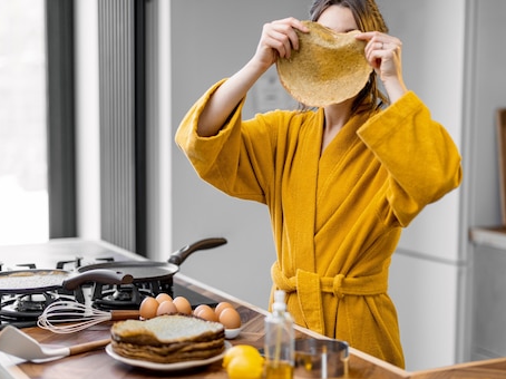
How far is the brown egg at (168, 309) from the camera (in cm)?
181.7
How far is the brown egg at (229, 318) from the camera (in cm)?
178.0
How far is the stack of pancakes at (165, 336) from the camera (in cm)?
155.5
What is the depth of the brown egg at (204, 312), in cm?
181.3
